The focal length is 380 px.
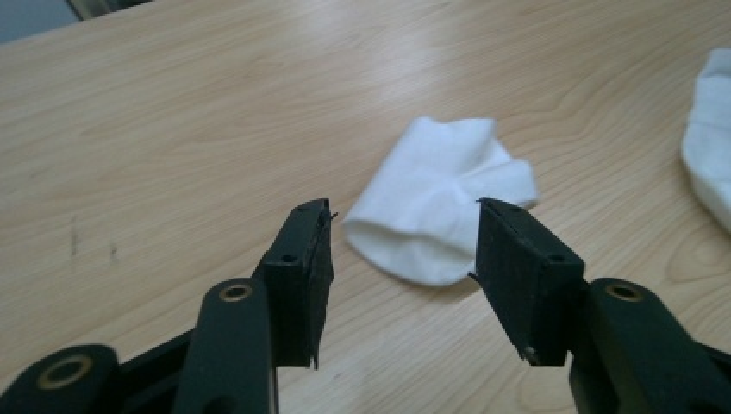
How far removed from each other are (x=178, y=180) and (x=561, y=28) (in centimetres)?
31.8

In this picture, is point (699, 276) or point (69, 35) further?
point (69, 35)

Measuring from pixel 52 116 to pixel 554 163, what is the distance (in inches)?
14.14

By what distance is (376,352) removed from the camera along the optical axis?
0.17m

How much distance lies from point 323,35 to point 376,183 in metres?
0.19

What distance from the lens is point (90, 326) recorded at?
18.4cm

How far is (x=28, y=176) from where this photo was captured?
24.7 cm

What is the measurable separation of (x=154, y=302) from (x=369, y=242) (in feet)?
0.37

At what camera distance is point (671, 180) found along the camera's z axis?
0.697 feet

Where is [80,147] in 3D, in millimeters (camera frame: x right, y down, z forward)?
(-201, -42, 261)

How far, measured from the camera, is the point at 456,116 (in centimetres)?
25.5

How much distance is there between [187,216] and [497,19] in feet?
0.96

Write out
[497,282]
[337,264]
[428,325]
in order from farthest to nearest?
[337,264], [428,325], [497,282]

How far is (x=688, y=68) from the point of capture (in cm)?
26.8

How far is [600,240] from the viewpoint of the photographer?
194mm

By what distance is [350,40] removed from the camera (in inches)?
12.48

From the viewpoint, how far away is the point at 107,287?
0.20 m

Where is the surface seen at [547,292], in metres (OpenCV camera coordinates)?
(0.035, 0.016, 0.071)

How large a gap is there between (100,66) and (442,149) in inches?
11.99

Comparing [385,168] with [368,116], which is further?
[368,116]

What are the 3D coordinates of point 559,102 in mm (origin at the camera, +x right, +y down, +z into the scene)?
(133, -72, 257)

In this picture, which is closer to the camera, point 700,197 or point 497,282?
point 497,282

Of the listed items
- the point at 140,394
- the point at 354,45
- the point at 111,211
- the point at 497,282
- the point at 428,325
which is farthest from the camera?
the point at 354,45
